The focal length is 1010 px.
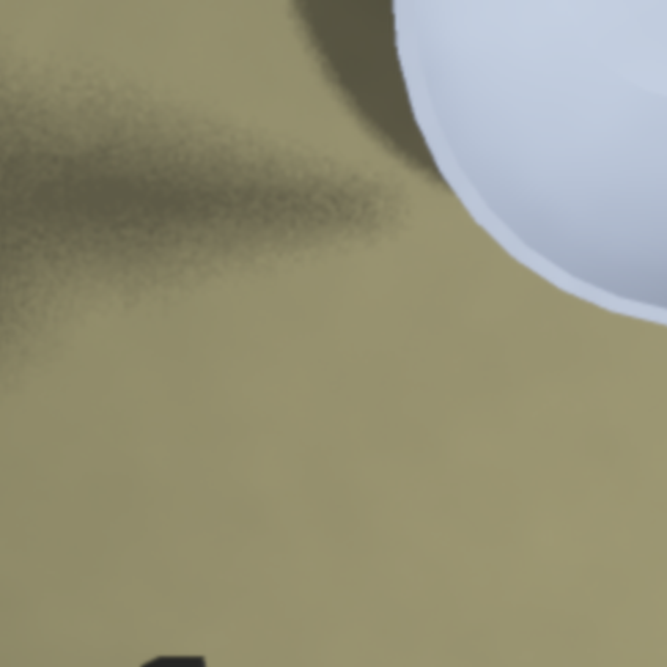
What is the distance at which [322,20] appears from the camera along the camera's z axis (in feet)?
0.63

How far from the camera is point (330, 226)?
21.5 centimetres

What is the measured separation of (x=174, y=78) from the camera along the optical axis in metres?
0.20

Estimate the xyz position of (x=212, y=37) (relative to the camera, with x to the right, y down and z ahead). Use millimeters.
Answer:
(-22, -56, 194)

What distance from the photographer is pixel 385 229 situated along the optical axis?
214 mm

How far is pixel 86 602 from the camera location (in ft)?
0.94

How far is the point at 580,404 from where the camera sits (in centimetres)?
23.6

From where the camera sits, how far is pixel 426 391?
0.777 ft

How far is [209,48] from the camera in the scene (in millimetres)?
196

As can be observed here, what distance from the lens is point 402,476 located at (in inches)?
9.94
